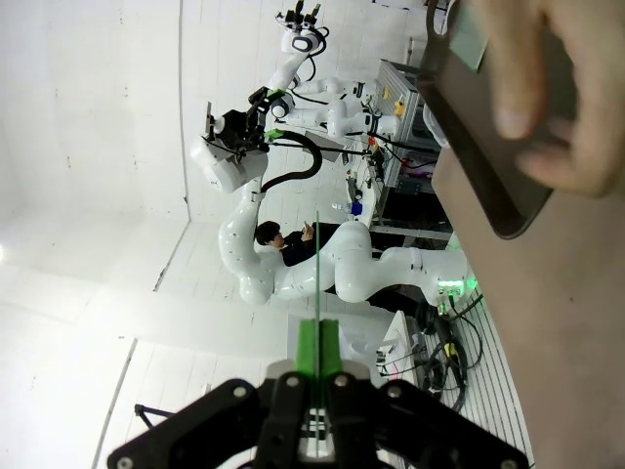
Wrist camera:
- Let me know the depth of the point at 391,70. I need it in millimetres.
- 1981 mm.
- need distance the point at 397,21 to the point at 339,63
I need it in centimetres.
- 62.9 cm.
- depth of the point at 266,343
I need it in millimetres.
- 2858 mm.
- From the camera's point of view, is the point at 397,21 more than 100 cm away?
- Yep.
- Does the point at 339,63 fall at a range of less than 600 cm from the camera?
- Yep.
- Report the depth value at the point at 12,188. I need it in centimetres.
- 340.4 cm.
